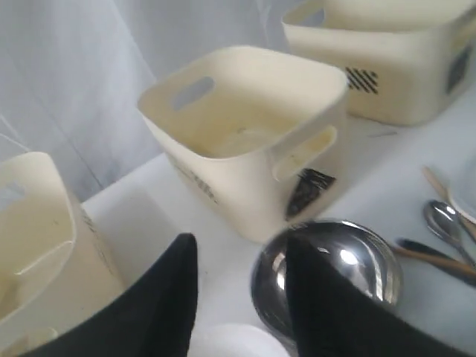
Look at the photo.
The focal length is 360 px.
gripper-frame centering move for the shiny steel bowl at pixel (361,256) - Right 4.0 in / down 4.3 in.
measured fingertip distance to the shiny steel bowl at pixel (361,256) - 8.6 in.
